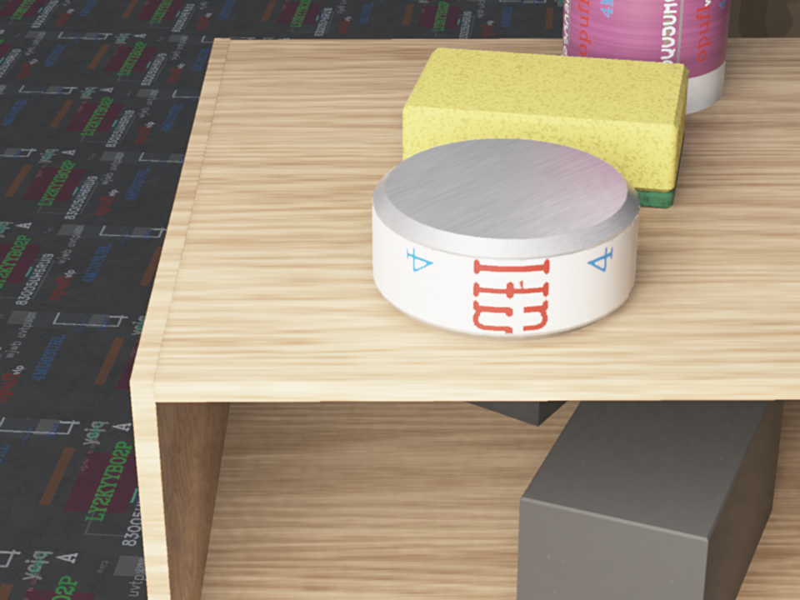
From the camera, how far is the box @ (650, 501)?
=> about 620 mm
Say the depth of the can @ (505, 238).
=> about 563 mm
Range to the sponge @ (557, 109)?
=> about 661 mm
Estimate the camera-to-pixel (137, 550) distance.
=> about 2674 mm
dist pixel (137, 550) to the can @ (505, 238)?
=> about 2182 mm
